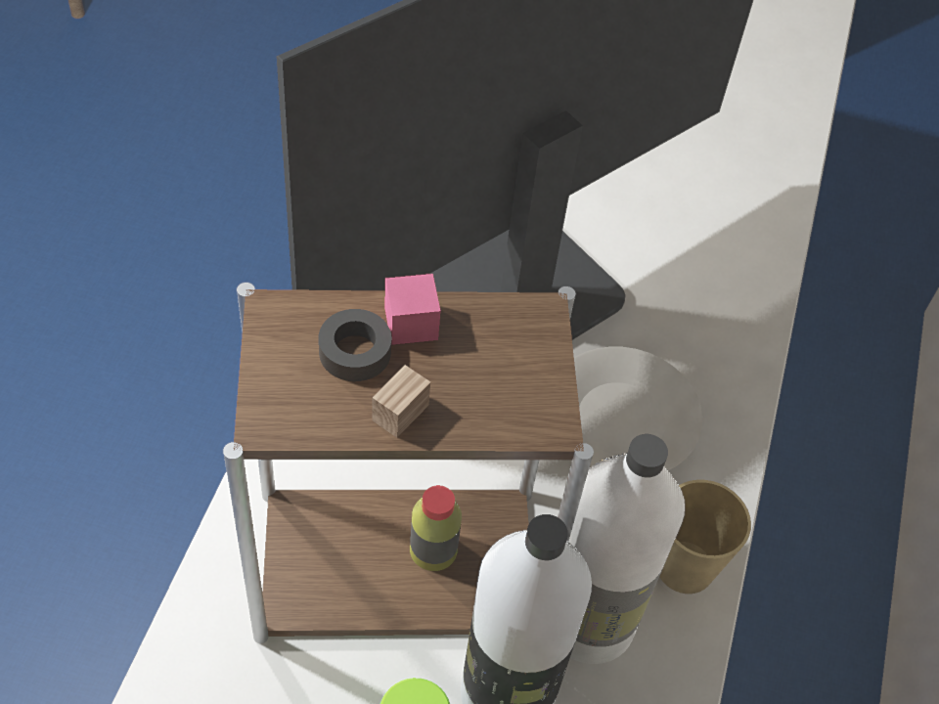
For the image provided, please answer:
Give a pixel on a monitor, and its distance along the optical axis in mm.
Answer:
(485, 135), 1189 mm

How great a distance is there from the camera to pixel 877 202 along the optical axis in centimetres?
256.5

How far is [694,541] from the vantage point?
50.57 inches

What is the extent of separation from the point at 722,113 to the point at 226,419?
0.981 meters

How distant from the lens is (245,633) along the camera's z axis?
1.204 meters

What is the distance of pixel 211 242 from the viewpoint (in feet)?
7.825

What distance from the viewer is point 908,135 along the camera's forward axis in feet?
8.819

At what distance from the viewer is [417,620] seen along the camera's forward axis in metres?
1.209

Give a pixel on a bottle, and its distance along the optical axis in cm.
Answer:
[525,616], 96.9 cm

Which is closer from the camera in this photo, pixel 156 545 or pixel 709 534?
pixel 709 534

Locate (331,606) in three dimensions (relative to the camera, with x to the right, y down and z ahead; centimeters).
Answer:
(-13.1, 24.1, 121.2)

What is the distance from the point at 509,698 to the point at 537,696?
24mm

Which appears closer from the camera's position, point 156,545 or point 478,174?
point 478,174

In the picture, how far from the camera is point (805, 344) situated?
233.9 centimetres

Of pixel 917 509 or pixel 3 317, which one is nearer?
pixel 917 509

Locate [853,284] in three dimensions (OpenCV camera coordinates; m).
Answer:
(0.728, -0.129, 2.434)

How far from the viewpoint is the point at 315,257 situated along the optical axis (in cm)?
114.7

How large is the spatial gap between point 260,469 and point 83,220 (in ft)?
4.317

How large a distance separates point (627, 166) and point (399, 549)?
0.610 meters
